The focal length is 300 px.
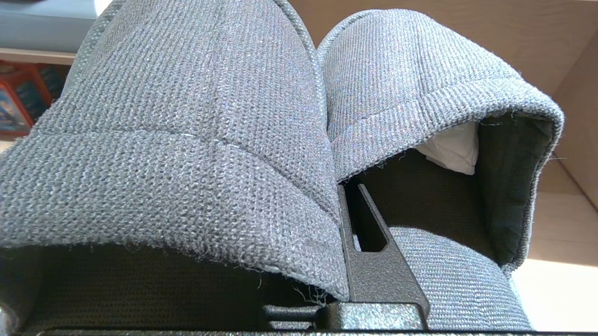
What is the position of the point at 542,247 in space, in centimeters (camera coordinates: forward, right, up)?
(83.6, 67.8, -22.1)

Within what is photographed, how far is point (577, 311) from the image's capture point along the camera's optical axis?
2.355 feet

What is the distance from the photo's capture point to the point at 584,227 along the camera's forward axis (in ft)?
2.897

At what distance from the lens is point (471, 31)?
1.030 meters

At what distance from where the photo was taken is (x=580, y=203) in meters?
0.948

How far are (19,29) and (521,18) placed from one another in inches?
56.04

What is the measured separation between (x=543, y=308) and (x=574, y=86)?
82.0cm

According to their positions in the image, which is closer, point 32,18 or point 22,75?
point 32,18

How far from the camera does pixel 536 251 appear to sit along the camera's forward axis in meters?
0.826

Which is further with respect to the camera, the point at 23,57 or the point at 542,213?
the point at 542,213

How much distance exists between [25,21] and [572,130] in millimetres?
1635

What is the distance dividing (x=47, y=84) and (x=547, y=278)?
1.647m

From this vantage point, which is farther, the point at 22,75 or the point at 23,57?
the point at 22,75

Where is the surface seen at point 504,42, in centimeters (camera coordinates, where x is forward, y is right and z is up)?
(104.0, 71.1, 43.9)

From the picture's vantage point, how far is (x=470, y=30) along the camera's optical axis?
1.029 m

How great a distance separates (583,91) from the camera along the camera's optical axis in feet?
3.371

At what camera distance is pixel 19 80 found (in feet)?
3.089
